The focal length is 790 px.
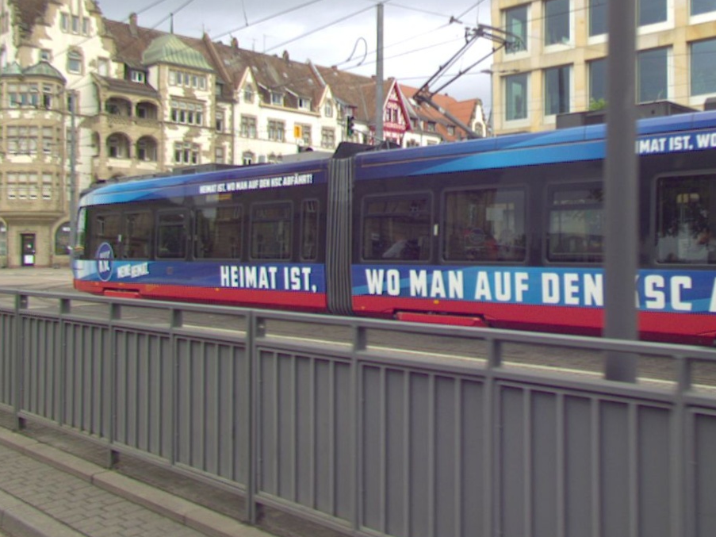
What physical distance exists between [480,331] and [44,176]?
60.8m

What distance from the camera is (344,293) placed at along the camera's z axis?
15.3 metres

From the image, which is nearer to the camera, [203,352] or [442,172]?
[203,352]

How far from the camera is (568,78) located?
132 ft

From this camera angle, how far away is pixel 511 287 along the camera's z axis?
12.2m

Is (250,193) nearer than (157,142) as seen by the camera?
Yes

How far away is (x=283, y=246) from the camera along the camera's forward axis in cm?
2078

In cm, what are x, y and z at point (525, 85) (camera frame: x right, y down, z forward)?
(923, -981, 4240)

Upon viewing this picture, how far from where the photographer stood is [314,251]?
1588 cm

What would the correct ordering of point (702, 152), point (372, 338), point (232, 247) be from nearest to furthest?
point (702, 152) → point (372, 338) → point (232, 247)

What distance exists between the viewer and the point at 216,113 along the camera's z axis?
78.0 meters

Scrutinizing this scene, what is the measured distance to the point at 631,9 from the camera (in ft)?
8.06

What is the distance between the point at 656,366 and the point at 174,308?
13.0 metres

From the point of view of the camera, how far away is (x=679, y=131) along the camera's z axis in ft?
33.3

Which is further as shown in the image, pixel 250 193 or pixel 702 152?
pixel 250 193

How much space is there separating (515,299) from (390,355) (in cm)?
213

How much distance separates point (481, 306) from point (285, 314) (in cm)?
537

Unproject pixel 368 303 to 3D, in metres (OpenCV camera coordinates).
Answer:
(0.22, 0.62, 14.70)

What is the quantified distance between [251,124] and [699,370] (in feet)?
244

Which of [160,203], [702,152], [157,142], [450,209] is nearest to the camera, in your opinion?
[702,152]

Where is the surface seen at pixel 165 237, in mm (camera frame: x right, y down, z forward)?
(-4727, -763, 20256)

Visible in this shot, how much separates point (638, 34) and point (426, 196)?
11.1 m

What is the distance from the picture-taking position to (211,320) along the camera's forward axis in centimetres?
1910
